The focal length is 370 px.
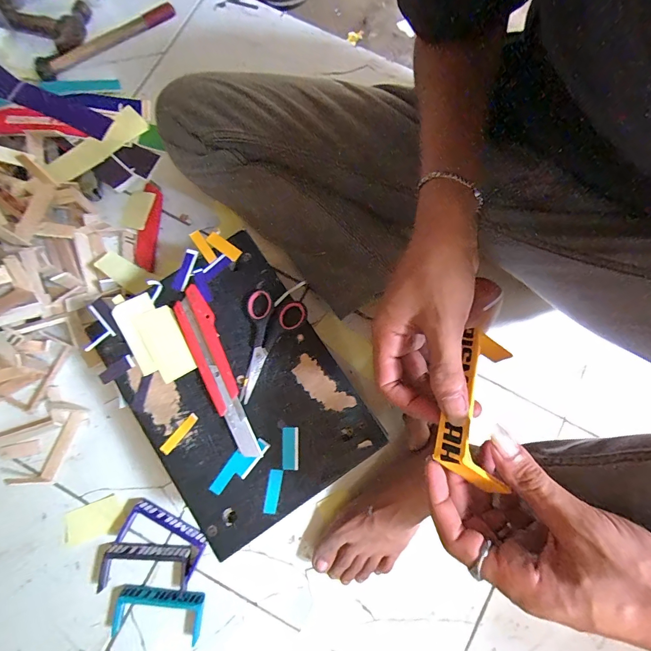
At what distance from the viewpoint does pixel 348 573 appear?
1.513 feet

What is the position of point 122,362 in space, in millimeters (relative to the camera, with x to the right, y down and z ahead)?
(-210, 38, 381)

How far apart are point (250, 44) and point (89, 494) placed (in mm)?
716

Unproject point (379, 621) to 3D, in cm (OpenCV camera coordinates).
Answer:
(6.9, 37.7, 46.9)

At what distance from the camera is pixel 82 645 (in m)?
0.456

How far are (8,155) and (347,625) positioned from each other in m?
0.737

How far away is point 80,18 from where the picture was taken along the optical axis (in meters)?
0.549

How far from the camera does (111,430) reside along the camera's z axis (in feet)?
1.635

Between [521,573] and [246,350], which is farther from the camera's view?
[246,350]

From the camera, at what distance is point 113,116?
0.540 m

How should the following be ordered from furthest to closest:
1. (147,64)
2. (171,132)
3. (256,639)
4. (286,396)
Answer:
(147,64) > (256,639) > (171,132) > (286,396)

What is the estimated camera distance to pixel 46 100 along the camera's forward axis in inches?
20.59

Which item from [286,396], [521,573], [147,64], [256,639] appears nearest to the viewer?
[521,573]

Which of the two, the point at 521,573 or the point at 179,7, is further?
the point at 179,7

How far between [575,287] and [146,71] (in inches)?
27.72

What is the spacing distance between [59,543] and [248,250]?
451mm

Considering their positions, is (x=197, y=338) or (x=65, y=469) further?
(x=65, y=469)

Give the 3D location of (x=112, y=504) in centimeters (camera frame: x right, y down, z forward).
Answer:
(-27.9, 23.5, 48.3)

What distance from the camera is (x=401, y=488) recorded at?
0.426 m

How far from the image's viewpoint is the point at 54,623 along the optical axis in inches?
18.05

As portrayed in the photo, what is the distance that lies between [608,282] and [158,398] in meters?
0.430

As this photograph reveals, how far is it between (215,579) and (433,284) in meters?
0.469

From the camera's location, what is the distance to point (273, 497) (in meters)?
0.364
